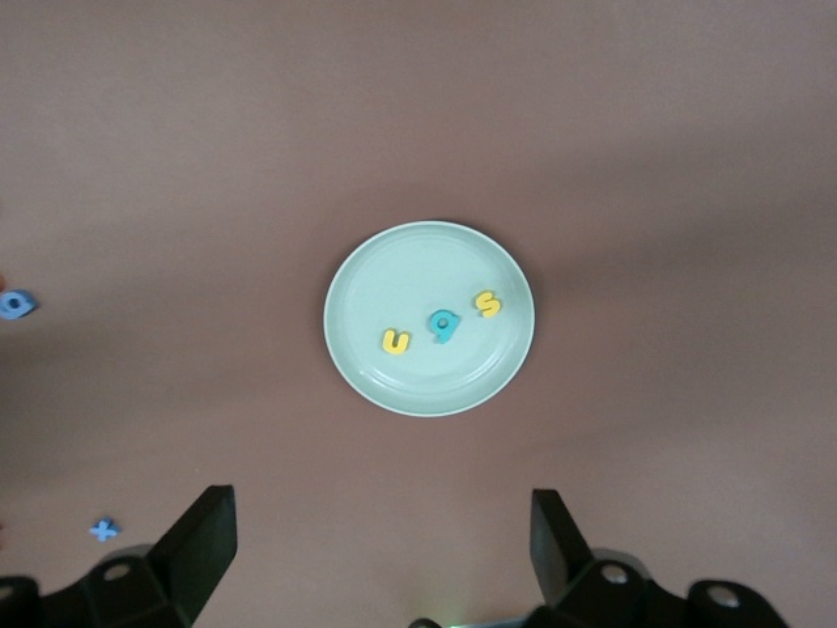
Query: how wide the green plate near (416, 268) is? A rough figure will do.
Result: Looks like 20 cm.
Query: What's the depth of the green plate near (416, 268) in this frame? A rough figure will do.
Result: About 48 cm.
